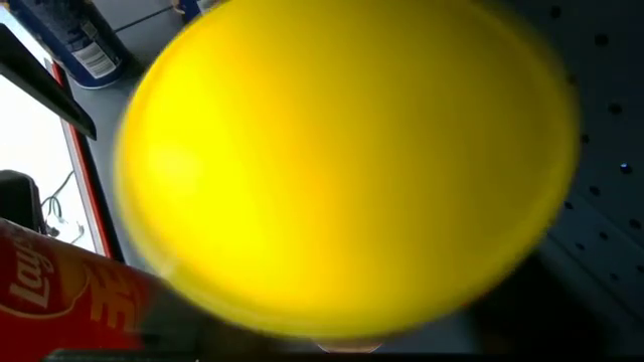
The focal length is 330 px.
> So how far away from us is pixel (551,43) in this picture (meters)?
0.180 m
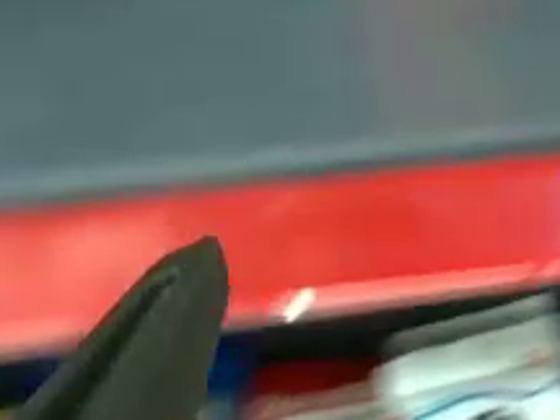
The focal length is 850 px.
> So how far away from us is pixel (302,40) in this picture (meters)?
0.340 m
